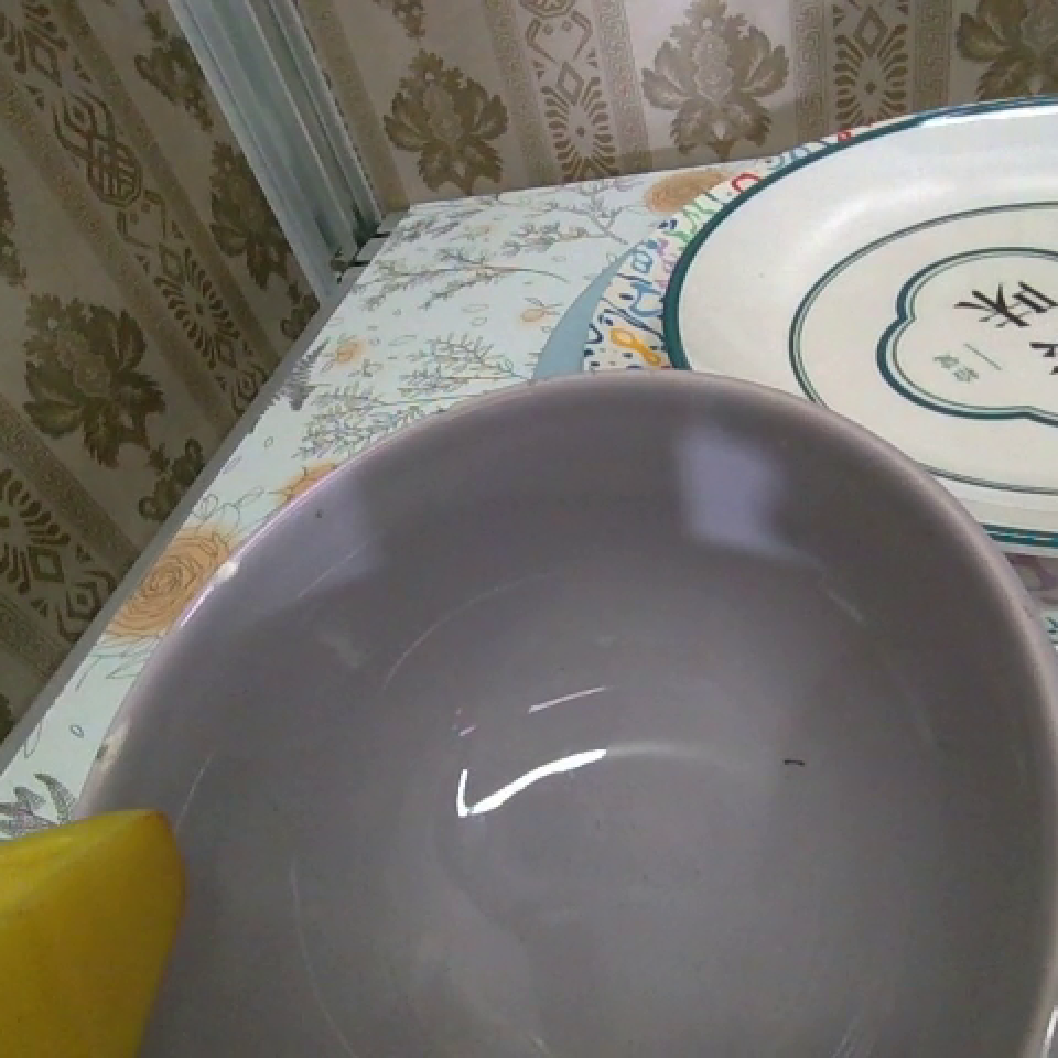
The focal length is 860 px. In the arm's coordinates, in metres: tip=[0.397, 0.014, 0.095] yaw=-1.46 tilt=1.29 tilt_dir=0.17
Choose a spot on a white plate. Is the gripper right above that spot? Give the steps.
White plate: pixel (1026, 287)
Where the gripper would land: (655, 957)
Gap right in the image: about 0.113 m
Gap up in the image: about 0.178 m
Image right, in the arm's axes = (cos(yaw), sin(yaw)) = (cos(-1.46), sin(-1.46)) = (0.111, -0.994)
Image up, in the arm's axes = (-sin(yaw), cos(yaw)) = (0.994, 0.111)
Move = gap right * image right + gap up * image up = 0.113 * (0.111, -0.994) + 0.178 * (0.994, 0.111) = (0.189, -0.093) m
New position = tip + move = (0.397, 0.014) + (0.189, -0.093) = (0.586, -0.079) m
Distance to move = sqrt(0.189^2 + (-0.093)^2) = 0.211 m
Lined up (within 0.02 m)? 0.211 >= 0.02, so no
